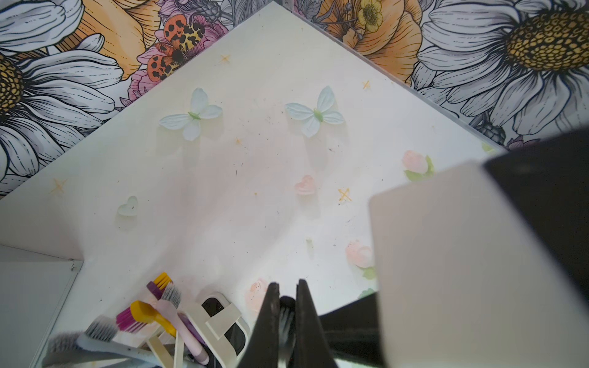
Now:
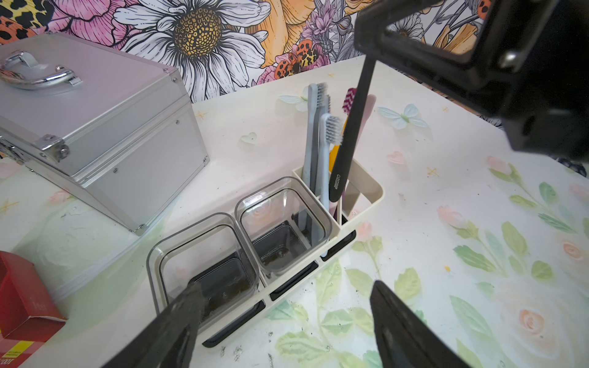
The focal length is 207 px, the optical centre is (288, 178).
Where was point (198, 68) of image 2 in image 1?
[19, 126]
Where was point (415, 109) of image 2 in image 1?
[331, 95]
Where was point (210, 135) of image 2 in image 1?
[78, 217]
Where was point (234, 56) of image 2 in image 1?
[67, 87]
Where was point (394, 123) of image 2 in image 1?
[306, 127]
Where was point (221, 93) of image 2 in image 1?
[84, 133]
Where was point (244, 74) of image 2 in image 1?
[102, 99]
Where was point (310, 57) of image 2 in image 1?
[193, 35]
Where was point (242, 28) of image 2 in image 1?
[50, 47]
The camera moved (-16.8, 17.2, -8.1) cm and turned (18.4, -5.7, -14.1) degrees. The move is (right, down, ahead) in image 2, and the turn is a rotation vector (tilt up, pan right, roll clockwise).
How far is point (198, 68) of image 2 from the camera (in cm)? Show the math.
Same point in image 1: (19, 126)
Lens distortion: small, but non-square pixels can throw off triangulation
Depth ≈ 47.0 cm
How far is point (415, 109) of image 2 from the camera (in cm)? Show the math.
Same point in image 1: (331, 95)
Lens distortion: small
With the camera's turn undone = (331, 95) rotated by (-18.4, 5.7, 14.1) degrees = (360, 178)
Parallax in y = 178 - 109 = 69 px
Pixels from centre = 178 - 178 = 0 px
Depth = (focal length · move down - pixels from centre · move ahead) / parallax = (207 · 17.2 - 0 · (-8.1)) / 69 = (3560.4 - 0) / 69 = 3560.4 / 69 = 51.6 cm
